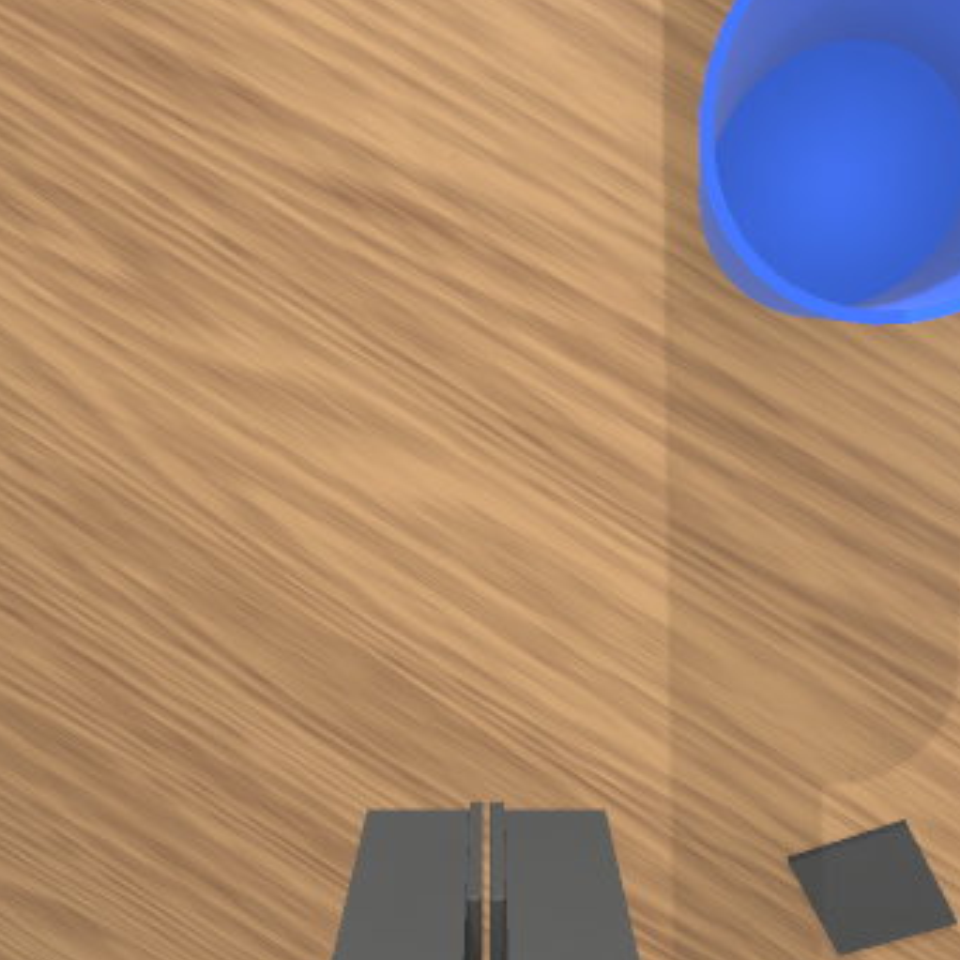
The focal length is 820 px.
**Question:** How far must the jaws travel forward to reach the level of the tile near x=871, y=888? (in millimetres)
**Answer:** roughly 199 millimetres

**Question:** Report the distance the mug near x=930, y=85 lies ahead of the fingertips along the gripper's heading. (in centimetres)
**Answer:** roughly 20.7 centimetres

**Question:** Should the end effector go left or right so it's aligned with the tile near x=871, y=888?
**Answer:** right

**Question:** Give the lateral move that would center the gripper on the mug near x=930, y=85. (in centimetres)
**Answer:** right 14.0 centimetres

